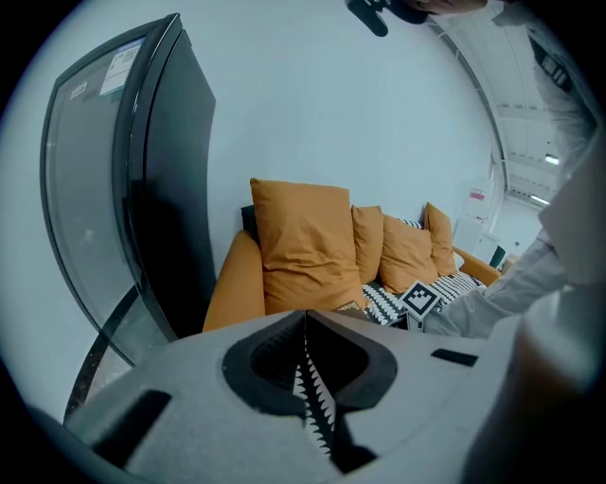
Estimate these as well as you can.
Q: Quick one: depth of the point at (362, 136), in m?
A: The depth is 0.560 m.
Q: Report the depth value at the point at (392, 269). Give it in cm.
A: 58.2 cm, roughly.
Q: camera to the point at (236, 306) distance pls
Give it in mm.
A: The depth is 222 mm.
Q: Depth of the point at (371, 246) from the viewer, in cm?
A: Around 56.5 cm.
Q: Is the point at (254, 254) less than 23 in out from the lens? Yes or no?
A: yes
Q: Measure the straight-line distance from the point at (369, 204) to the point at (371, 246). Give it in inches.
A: About 10.7 in.
